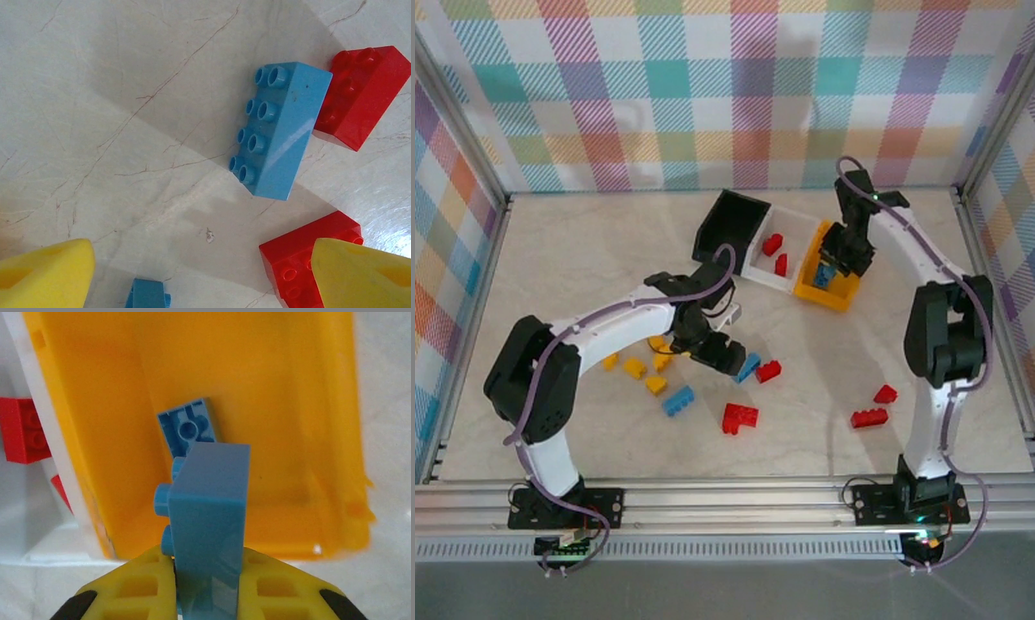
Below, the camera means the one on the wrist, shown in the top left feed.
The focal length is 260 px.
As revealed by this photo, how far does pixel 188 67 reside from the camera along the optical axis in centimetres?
12.8

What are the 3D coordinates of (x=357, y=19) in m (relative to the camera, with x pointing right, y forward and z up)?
(0.084, 0.142, 0.075)

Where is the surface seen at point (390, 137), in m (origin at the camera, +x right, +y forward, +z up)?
(0.125, 0.172, 0.011)

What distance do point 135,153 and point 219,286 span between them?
11.0 cm

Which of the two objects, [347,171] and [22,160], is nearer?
[22,160]

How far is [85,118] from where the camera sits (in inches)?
4.87

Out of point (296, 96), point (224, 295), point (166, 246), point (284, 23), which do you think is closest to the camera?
point (296, 96)

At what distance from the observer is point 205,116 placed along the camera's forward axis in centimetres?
13.8

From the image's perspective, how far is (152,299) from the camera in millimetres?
146

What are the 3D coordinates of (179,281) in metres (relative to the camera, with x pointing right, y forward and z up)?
(-0.017, 0.165, -0.084)

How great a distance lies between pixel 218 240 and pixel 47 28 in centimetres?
14.5

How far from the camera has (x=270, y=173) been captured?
0.397 feet

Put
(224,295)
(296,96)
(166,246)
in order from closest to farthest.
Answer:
(296,96)
(166,246)
(224,295)

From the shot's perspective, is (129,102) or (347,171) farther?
(347,171)

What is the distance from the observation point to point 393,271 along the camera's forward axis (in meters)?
0.07

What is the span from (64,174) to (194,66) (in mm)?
86

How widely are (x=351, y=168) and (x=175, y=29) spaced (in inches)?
5.57

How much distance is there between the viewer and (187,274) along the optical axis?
0.542 feet

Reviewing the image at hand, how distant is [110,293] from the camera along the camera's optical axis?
156 millimetres

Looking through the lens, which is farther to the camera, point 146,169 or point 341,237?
point 341,237

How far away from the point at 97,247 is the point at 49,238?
2.5 cm

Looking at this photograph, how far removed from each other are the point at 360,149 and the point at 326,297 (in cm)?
11.7

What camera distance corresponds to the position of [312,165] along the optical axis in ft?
0.54
